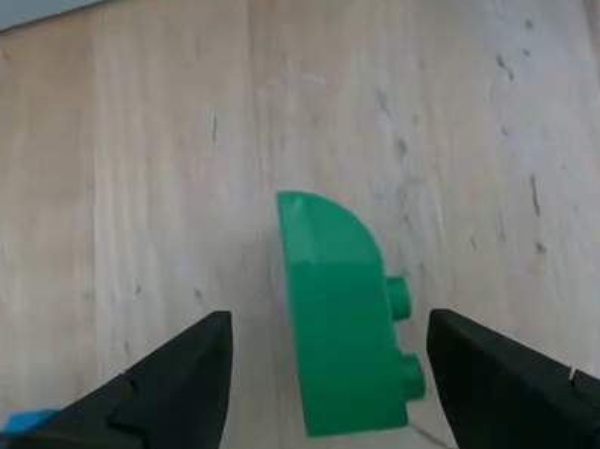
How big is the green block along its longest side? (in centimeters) 4.5 cm end to end.
